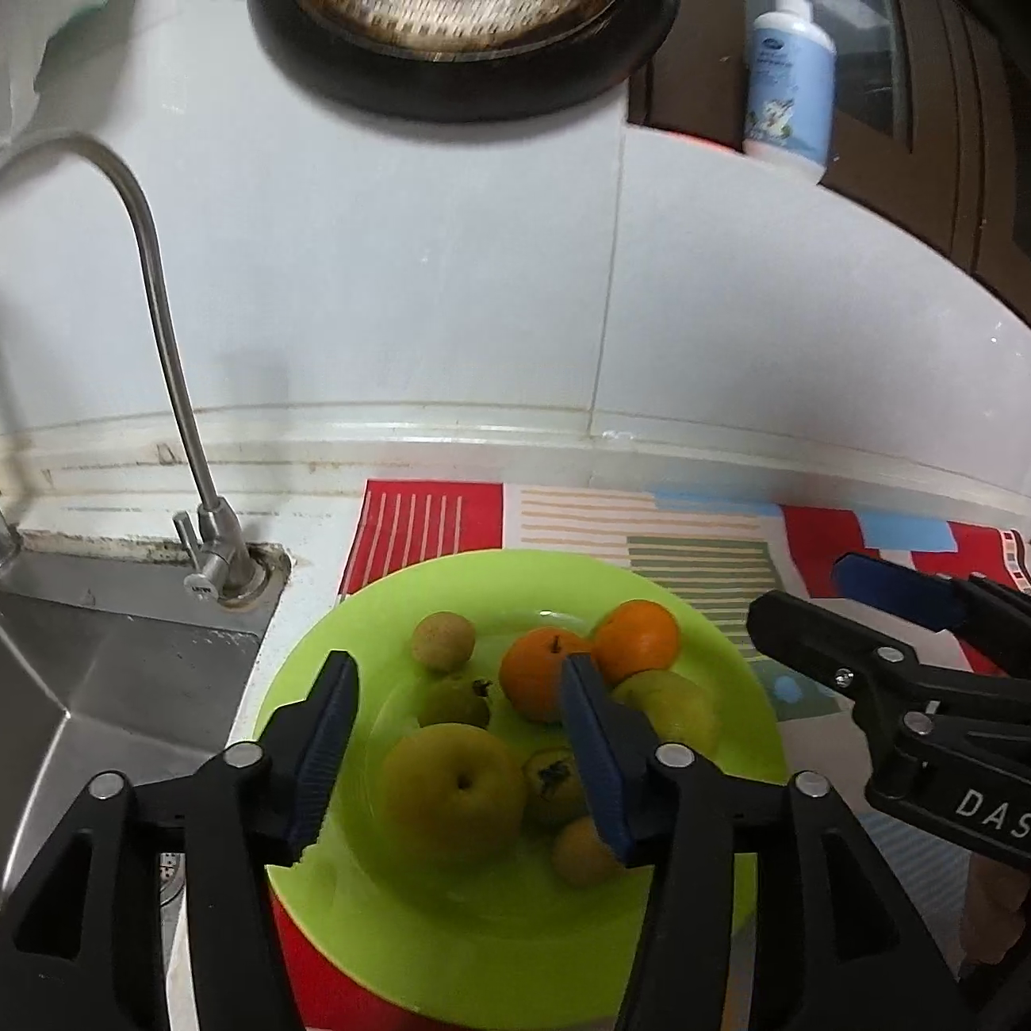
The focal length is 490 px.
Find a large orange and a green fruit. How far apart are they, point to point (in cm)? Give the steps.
Large orange: pixel (532, 664), depth ≈ 18.4 cm
Green fruit: pixel (453, 785), depth ≈ 13.4 cm
Difference in the image plane ≈ 4.0 cm
Depth difference = 18.4 - 13.4 = 5.0 cm
Distance = sqrt(difference in the image plane^2 + depth difference^2) = sqrt(4.0^2 + 5.0^2) = 6.4 cm
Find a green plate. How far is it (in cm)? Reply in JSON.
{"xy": [496, 946], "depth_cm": 12.1}
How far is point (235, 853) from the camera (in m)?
0.05
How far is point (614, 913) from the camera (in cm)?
12.9
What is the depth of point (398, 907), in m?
0.13
